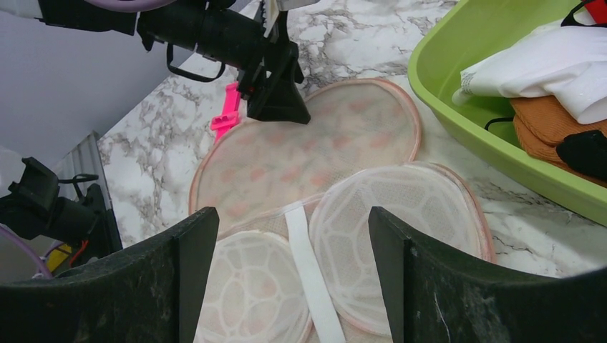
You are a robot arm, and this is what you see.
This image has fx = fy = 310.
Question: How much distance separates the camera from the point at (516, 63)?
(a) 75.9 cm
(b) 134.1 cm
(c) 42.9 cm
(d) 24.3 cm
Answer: (d)

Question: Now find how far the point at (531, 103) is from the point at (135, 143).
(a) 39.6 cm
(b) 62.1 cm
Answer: (b)

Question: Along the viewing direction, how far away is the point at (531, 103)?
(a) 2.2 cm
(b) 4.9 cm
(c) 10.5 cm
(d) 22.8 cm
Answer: (d)

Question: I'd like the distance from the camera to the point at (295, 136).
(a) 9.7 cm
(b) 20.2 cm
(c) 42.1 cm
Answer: (c)

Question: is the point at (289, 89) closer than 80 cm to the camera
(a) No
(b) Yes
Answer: (b)

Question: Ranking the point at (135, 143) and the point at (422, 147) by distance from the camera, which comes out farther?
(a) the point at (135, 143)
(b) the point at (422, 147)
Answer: (a)

